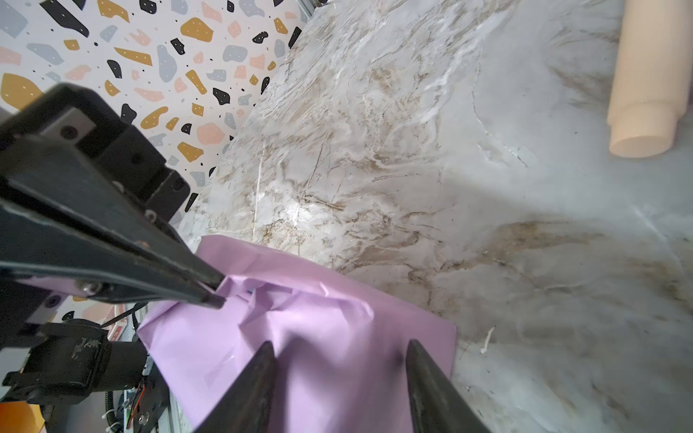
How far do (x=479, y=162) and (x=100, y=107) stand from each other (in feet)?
0.849

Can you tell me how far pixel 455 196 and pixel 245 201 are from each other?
1.147ft

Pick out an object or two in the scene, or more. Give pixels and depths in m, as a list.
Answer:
- paper (300,322): 0.094 m

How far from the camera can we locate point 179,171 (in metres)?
0.611

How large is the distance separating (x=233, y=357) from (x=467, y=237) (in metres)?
0.181

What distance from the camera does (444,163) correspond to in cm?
23.6

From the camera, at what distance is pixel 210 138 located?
0.626 meters

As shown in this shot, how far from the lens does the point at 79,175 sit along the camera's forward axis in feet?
0.291

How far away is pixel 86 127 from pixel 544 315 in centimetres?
27.0

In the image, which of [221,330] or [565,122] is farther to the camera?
[565,122]

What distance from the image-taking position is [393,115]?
30.3 cm

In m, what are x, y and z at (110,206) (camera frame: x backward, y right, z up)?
(-0.088, -0.084, 0.002)

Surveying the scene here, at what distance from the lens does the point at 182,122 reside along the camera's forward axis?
58.1cm

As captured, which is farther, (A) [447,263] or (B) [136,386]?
(B) [136,386]

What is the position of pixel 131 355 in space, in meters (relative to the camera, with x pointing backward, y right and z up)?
(-0.376, -0.326, -0.206)

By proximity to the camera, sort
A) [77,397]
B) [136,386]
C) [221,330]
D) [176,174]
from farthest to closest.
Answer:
[136,386] → [77,397] → [176,174] → [221,330]

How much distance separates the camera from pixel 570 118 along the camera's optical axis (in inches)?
7.42

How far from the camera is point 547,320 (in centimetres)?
15.3
